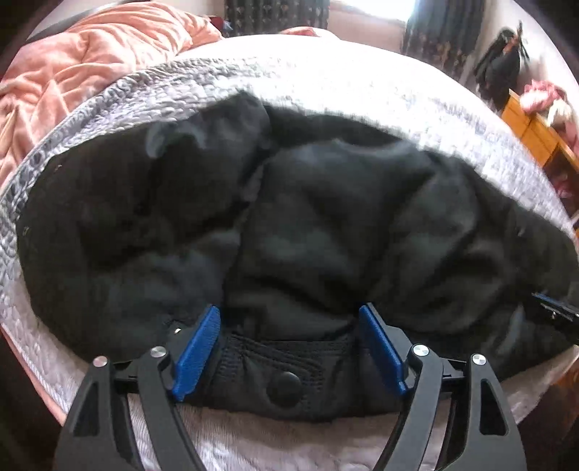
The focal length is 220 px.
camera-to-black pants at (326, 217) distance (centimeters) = 12
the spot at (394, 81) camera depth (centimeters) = 39
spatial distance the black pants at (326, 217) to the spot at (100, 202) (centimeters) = 15
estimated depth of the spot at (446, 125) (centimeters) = 29
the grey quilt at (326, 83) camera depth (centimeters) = 31
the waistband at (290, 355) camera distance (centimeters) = 10
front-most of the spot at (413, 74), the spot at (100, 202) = spot at (100, 202)
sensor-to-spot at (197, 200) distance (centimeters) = 12
